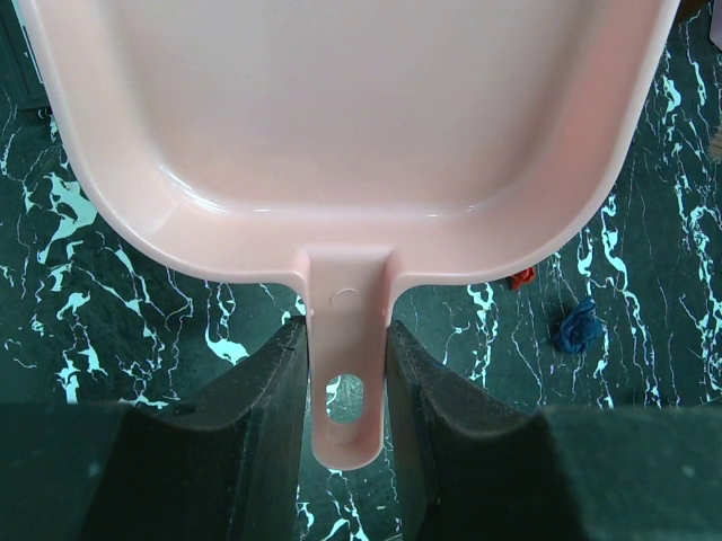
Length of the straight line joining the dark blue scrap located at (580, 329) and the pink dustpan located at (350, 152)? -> 35.4cm
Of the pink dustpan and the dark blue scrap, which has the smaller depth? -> the pink dustpan
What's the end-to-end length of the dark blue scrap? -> 4.5cm
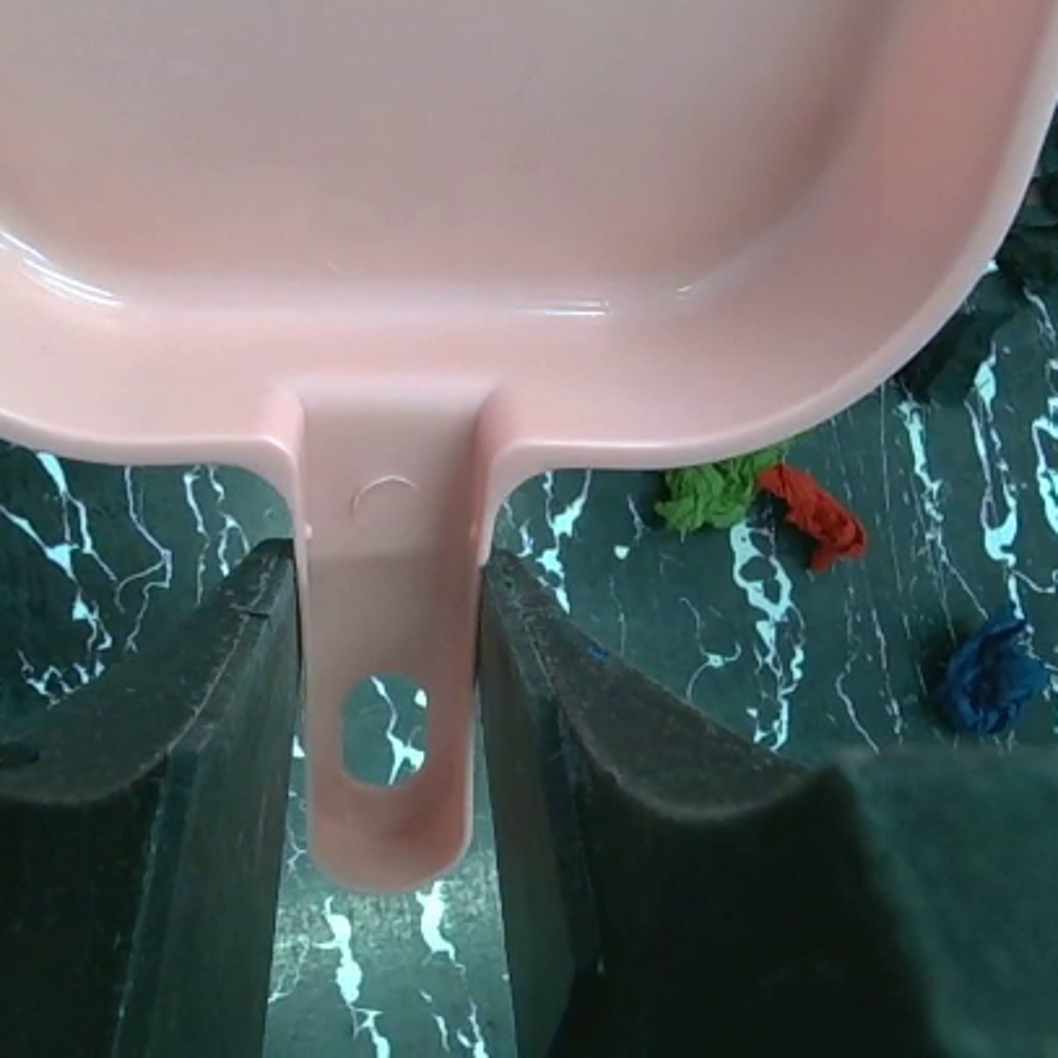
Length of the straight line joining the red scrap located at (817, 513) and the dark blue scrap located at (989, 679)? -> 10.0cm
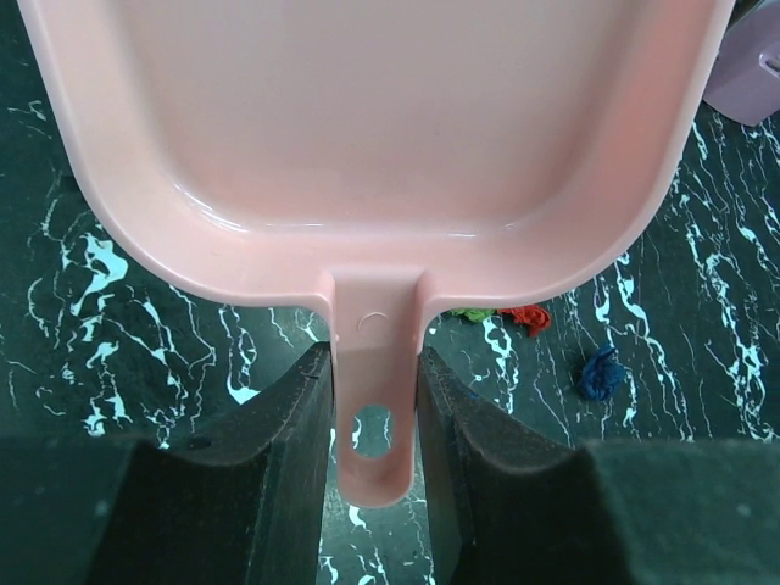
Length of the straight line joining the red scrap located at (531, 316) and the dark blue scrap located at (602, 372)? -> 8.8cm
